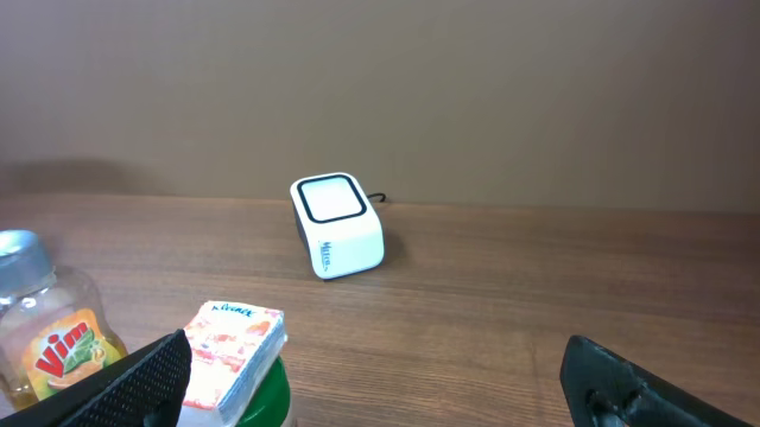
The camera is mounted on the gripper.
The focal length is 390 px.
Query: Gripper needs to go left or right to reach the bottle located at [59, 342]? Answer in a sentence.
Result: To bring the tool in line with the bottle located at [59, 342], nudge it left.
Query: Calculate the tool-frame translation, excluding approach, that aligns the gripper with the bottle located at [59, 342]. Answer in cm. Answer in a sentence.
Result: Aligning the claw with the bottle located at [59, 342] in gripper coordinates takes 19.4cm to the left and 9.8cm down.
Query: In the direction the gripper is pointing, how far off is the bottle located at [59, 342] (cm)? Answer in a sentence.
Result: Depth-wise, along the approach, the bottle located at [59, 342] lies in front of the fingers by 10.6cm.
